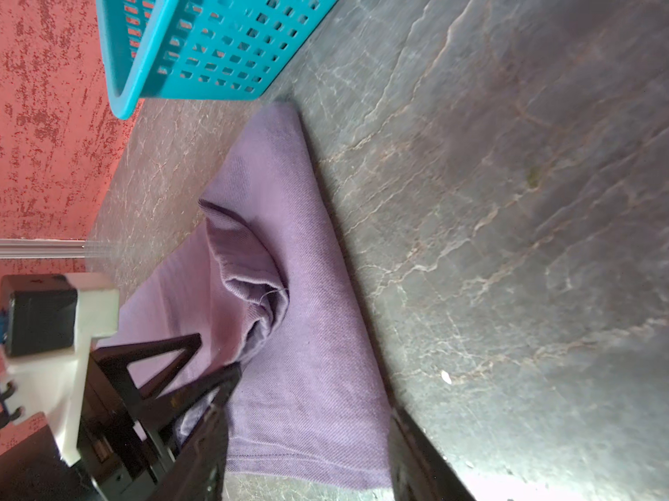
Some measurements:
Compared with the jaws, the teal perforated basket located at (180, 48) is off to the left.
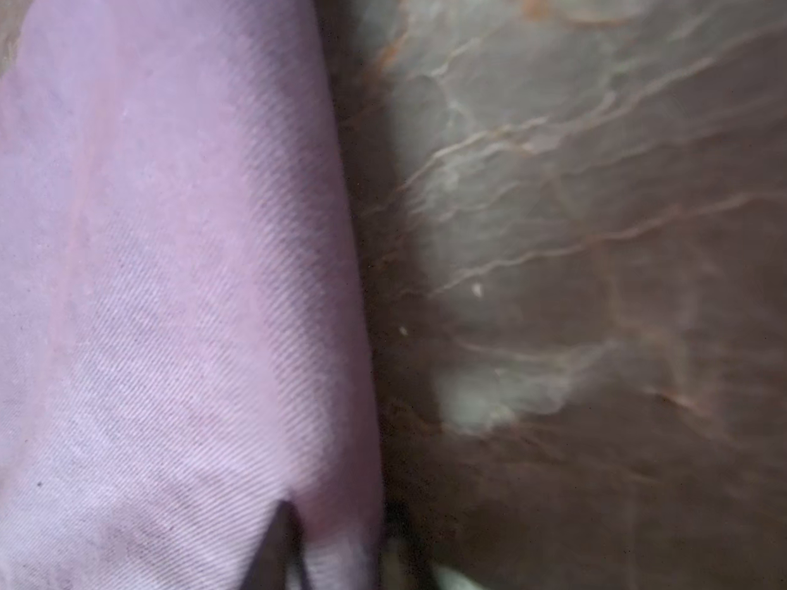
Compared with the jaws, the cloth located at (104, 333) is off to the left.
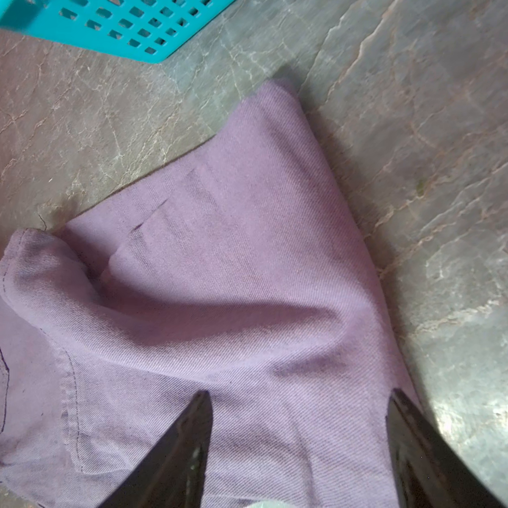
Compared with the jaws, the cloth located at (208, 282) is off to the left.
